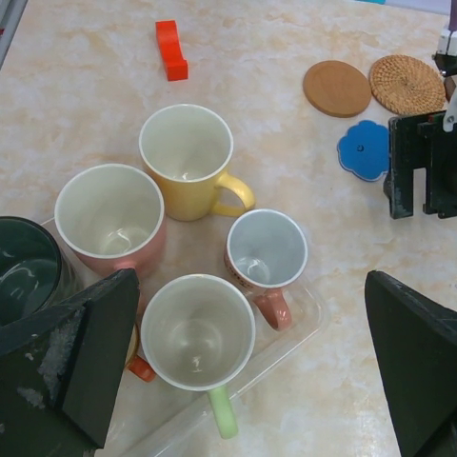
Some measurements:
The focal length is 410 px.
Question: From the camera's view, does putting your hand on the right side of the yellow cup at (187,138) and pushing move the yellow cup at (187,138) toward the pink cup at (109,208)?
Answer: yes

Question: Suppose the planner flips the frame vertically. Which side, left or right, holds the blue scalloped coaster at (364,143)?
Answer: right

Question: Trimming the picture from its left side, which would disappear sooner: the pink cup at (109,208) or the pink handle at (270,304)?
Answer: the pink cup

Question: Would it be false to say the pink handle is to the left of the yellow cup at (187,138) from the camera's view?
Answer: yes

Question: Would the blue scalloped coaster at (364,143) be in the half of this photo touching the neighbouring image if the neighbour went on the right?
Answer: yes

